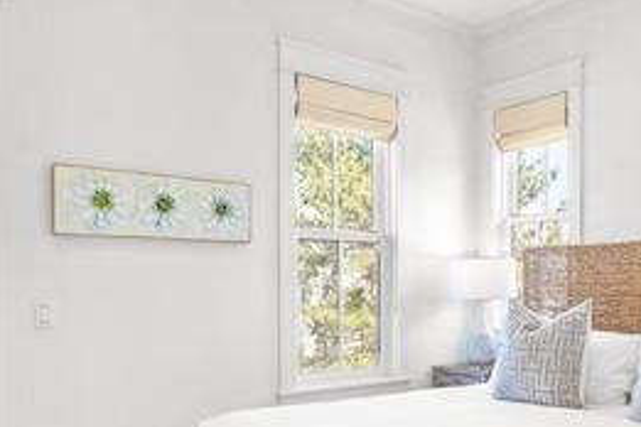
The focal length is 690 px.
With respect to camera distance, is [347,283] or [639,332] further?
[347,283]

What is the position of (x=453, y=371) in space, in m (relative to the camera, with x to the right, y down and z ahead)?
(0.83, 0.99, 4.13)

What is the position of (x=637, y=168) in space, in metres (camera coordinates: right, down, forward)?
(1.75, -0.25, 3.62)

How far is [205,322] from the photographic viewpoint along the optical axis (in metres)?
3.62

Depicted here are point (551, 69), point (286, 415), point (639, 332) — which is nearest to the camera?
point (286, 415)

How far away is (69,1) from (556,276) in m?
2.80

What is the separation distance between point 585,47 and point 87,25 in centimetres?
264

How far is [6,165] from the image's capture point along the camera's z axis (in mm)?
3226

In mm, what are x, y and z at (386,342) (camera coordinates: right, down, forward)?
(436, 826, 4315)

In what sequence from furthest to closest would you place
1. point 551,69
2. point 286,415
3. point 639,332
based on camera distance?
point 551,69
point 639,332
point 286,415

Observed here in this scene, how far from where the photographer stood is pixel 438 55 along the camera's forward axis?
4.66 meters

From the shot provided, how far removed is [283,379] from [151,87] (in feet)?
5.29

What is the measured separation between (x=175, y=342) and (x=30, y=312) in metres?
0.64

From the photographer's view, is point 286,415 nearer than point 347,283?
Yes

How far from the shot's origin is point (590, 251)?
145 inches

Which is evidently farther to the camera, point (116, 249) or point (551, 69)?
point (551, 69)

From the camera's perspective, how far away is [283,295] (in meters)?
3.85

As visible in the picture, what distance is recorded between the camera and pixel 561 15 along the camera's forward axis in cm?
419

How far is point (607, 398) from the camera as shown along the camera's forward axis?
285 cm

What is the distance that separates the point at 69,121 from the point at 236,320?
120 cm

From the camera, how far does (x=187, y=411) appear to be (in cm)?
351

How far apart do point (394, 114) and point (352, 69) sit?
371mm

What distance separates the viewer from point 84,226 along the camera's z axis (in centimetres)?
333
